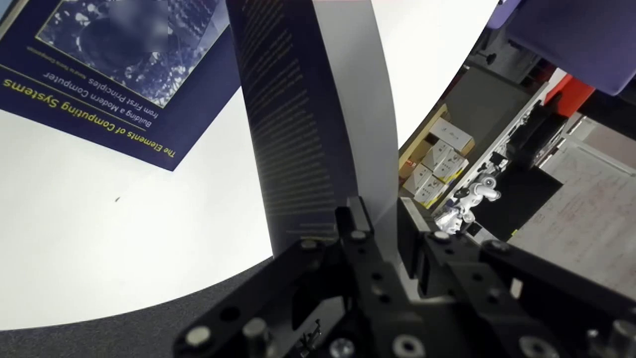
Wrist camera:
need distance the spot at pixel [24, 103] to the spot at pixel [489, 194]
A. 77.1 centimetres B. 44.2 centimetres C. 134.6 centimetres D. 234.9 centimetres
D.
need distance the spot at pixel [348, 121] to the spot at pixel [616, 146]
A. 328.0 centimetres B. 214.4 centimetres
A.
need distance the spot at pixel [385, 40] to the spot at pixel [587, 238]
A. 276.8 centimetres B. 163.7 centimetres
A.
